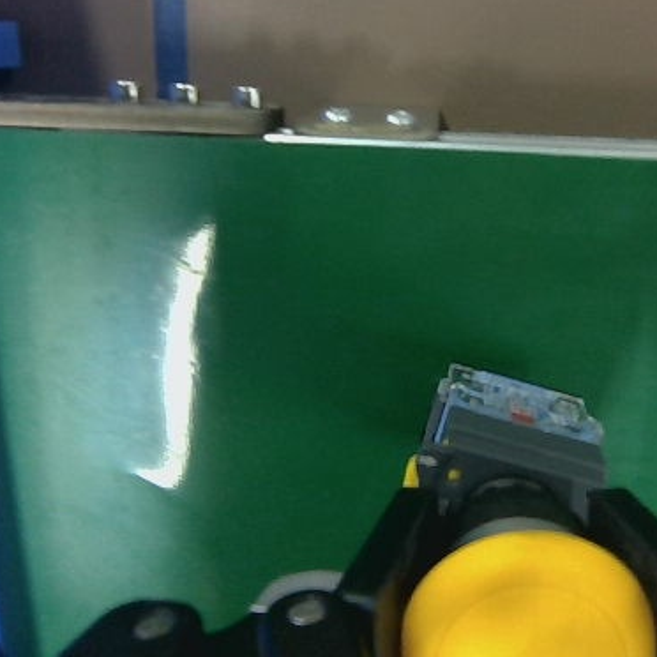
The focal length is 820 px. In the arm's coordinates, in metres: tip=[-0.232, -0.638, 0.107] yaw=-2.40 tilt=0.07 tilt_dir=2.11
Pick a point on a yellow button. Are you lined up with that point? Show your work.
Yellow button: at (525, 594)
Going straight down, the gripper lands at: (499, 434)
Offset right in the image ≈ 0.000 m
Offset up in the image ≈ 0.016 m, ignoring height (the point only appears below the landing spot because of the viewpoint)
Image right, in the arm's axes = (cos(yaw), sin(yaw)) = (cos(-2.40), sin(-2.40)) = (-0.737, -0.675)
Image up, in the arm's axes = (-sin(yaw), cos(yaw)) = (0.675, -0.737)
Move = offset right · image right + offset up · image up = 0.000 · (-0.737, -0.675) + 0.016 · (0.675, -0.737) = (0.011, -0.012) m
New position = tip + move = (-0.232, -0.638) + (0.011, -0.012) = (-0.221, -0.650) m
Length of the move = √(0.011² + (-0.012)²) = 0.016 m
Lined up (within 0.02 m)? 0.016 < 0.02, so yes
